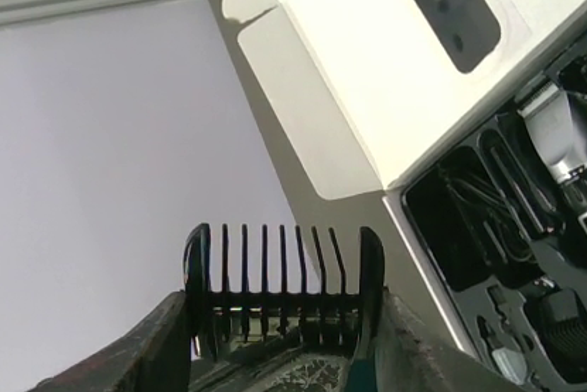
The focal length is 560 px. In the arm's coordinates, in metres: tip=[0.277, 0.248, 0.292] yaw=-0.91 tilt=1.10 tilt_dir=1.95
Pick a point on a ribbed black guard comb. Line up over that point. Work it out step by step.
Ribbed black guard comb: pixel (328, 316)
Going straight down, the gripper lands at: (288, 303)
Gap right in the picture ≈ 0.010 m
Gap up in the picture ≈ 0.002 m
Picture right, in the arm's axes = (cos(yaw), sin(yaw)) = (cos(-0.91), sin(-0.91)) = (0.614, -0.790)
Picture up, in the arm's axes = (-sin(yaw), cos(yaw)) = (0.790, 0.614)
Move = gap right · picture right + gap up · picture up = 0.010 · (0.614, -0.790) + 0.002 · (0.790, 0.614) = (0.008, -0.007) m
Target = tip + move = (0.277, 0.248) + (0.008, -0.007) = (0.285, 0.241) m
Distance to move = √(0.008² + (-0.007)²) = 0.011 m
Lined up before moving (within 0.02 m)? 0.011 < 0.02, so yes
